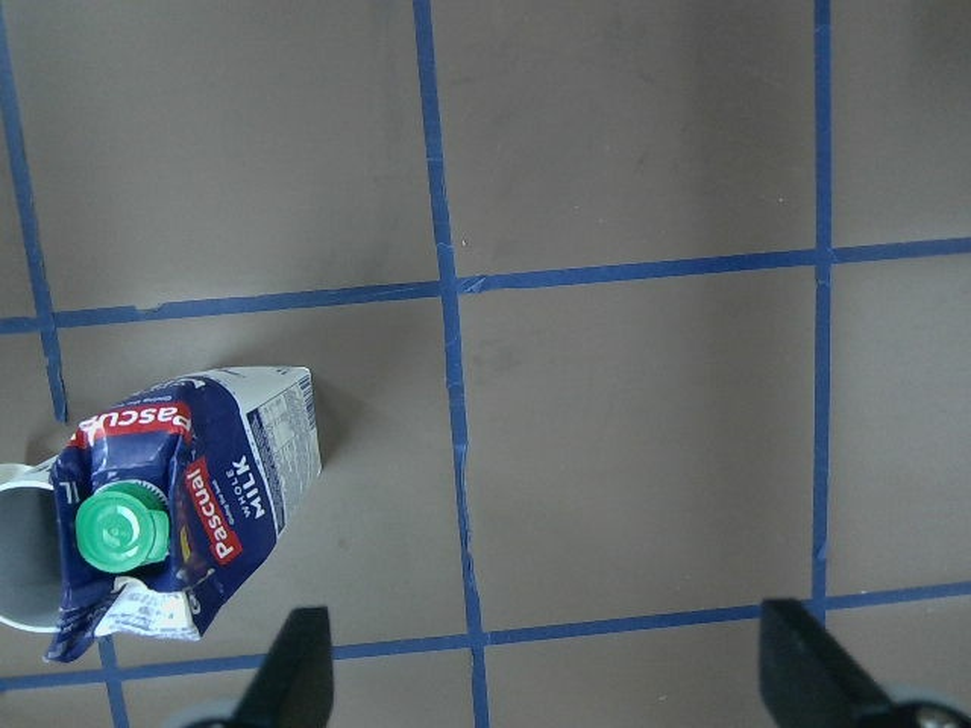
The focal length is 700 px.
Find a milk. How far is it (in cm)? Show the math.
Location: (182, 510)
Edges: (162, 382), (194, 639)
Span in the image = √((194 − 162)² + (639 − 382)²) = 259 px
Physical span ≈ 10.7 cm
Distance = focal length × physical span ÷ span in the image = 700 × 10.7 ÷ 259 = 28.9 cm
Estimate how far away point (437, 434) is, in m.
0.449
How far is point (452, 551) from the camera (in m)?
0.464
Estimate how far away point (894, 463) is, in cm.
46.9
